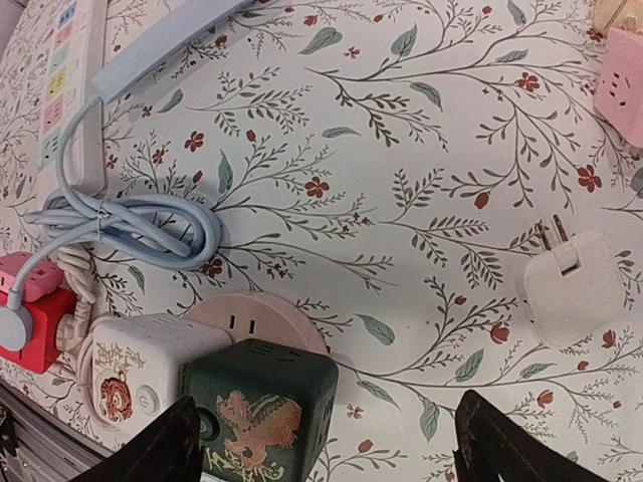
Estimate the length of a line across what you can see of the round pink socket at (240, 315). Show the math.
Actual span ≈ 7.6 cm
Endpoints: (190, 309), (314, 326)
Span in pixels = √((314 - 190)² + (326 - 309)²) = 125 px
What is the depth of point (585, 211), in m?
0.172
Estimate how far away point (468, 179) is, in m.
0.192
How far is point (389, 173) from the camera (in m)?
0.204
